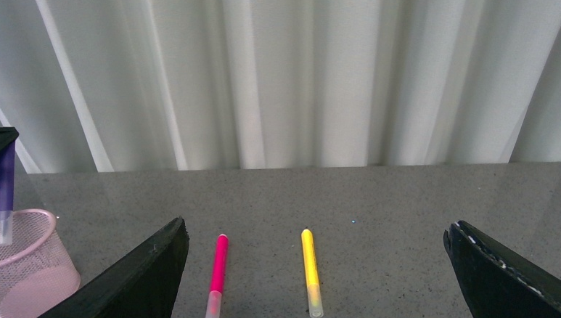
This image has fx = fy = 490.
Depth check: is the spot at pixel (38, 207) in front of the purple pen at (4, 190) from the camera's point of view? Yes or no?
no
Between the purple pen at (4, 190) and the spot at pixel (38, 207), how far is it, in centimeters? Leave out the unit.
28.2
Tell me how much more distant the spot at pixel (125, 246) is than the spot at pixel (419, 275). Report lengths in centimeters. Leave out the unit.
39.1
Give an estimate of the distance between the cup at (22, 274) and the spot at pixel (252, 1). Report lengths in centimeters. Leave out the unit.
35.5
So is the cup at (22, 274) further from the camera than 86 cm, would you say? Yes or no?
no
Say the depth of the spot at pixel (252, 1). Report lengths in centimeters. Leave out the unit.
55.1
